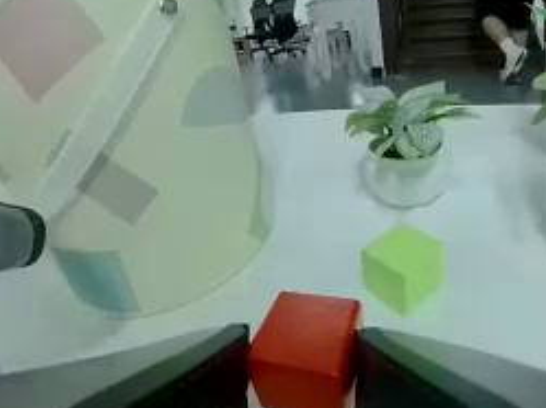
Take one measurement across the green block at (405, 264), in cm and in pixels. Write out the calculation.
Actual size ≈ 4.2 cm
Endpoints: (373, 297), (432, 238)
Size in the image = sqrt((432 - 373)^2 + (297 - 238)^2) = 83 px
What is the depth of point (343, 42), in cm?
327.5
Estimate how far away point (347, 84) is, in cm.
279.5
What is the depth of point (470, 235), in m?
0.191
